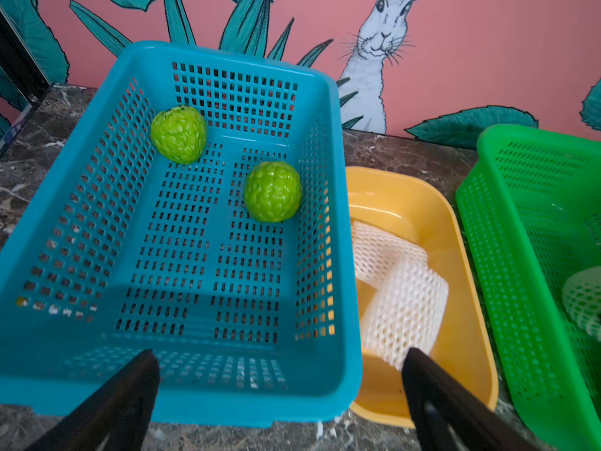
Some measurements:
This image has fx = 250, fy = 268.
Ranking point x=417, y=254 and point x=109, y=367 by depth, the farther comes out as point x=417, y=254.
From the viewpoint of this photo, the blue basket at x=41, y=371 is 14.5 centimeters away.
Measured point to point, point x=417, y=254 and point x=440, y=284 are 6.3 centimeters apart.
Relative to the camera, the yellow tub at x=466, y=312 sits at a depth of 27.7 centimeters.
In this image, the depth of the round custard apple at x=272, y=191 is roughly 28.0 centimeters.
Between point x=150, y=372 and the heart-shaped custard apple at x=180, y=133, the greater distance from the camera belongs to the heart-shaped custard apple at x=180, y=133.
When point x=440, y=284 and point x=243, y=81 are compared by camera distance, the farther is point x=243, y=81.
